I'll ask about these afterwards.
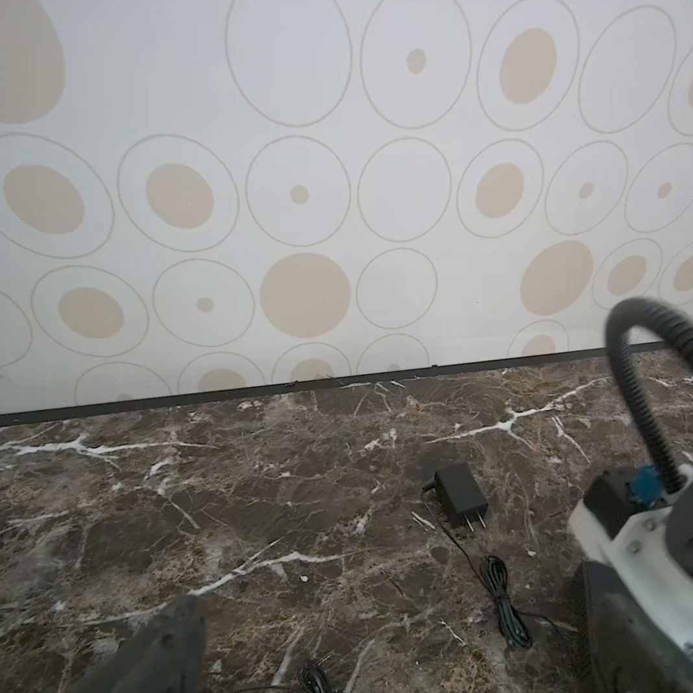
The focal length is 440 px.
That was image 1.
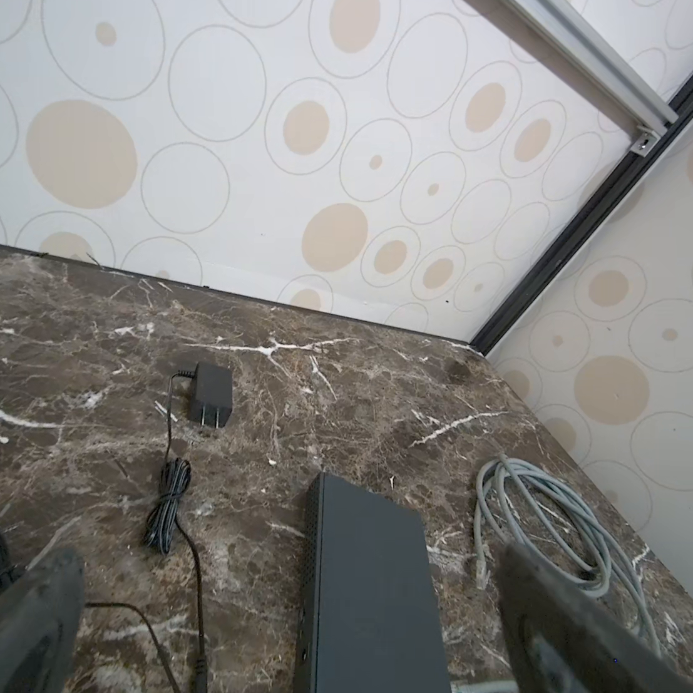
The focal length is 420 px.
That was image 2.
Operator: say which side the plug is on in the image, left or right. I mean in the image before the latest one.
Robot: right
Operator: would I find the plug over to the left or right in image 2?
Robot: left
